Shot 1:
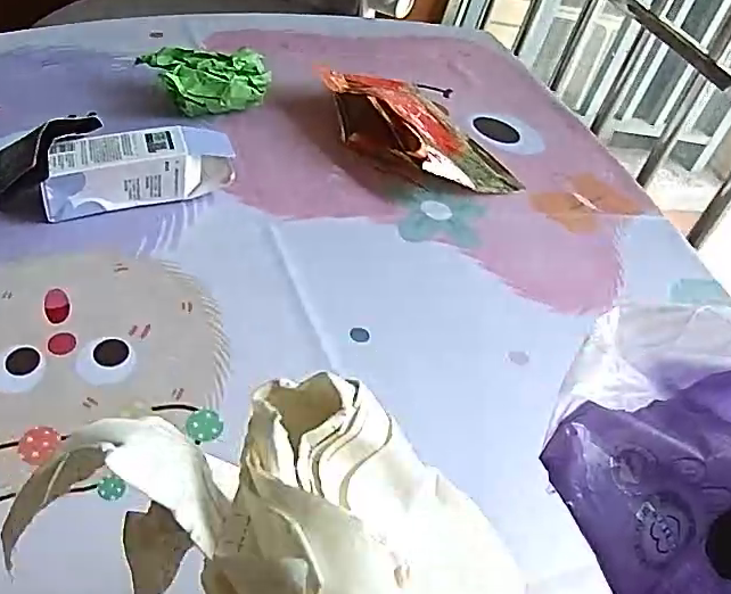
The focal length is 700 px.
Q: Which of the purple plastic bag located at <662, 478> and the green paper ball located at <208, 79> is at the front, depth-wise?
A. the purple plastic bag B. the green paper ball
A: A. the purple plastic bag
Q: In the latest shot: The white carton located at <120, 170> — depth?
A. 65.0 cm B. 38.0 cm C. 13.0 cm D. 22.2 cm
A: B. 38.0 cm
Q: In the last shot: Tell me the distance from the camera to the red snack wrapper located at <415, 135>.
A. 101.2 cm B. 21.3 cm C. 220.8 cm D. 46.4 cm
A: D. 46.4 cm
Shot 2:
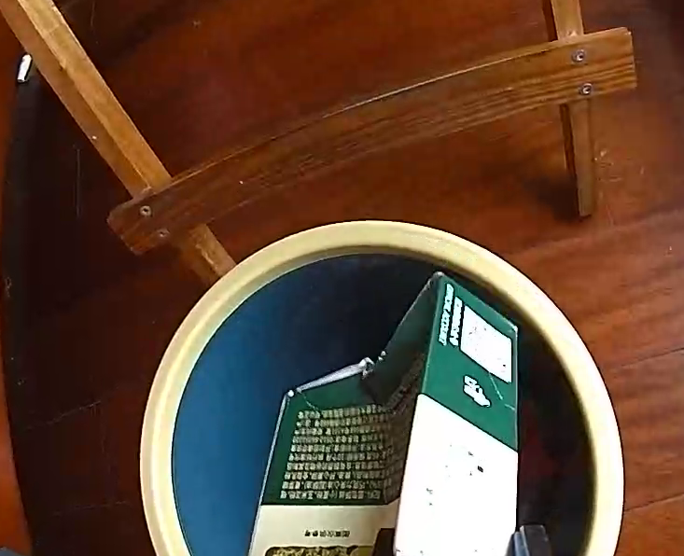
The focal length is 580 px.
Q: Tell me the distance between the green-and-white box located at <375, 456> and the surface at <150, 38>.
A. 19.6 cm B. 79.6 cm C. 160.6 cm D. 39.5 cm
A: B. 79.6 cm
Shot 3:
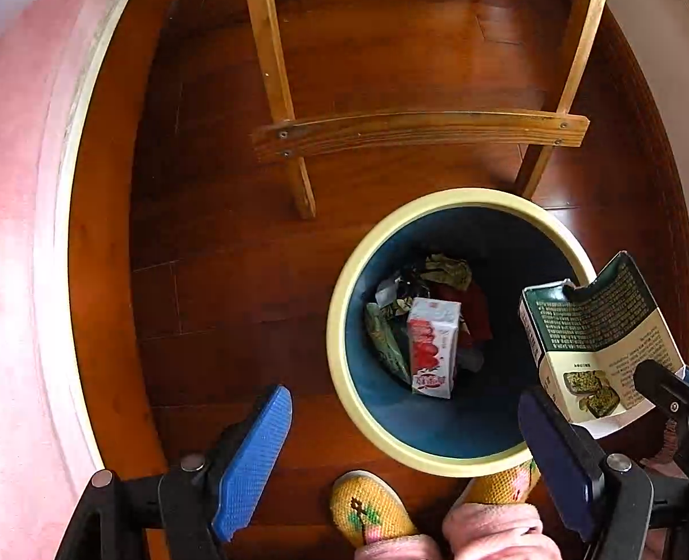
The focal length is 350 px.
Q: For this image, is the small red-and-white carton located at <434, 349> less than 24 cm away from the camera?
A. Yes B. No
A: B. No
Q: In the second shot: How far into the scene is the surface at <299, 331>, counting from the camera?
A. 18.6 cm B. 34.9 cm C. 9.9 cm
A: B. 34.9 cm
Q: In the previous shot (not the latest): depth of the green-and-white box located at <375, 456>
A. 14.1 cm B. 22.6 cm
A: A. 14.1 cm
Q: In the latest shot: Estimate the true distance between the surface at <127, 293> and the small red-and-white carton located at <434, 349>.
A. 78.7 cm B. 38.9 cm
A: B. 38.9 cm
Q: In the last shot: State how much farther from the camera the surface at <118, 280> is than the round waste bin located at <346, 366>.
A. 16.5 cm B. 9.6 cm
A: B. 9.6 cm
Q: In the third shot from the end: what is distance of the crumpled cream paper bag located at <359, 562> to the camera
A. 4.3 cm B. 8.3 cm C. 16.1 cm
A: B. 8.3 cm
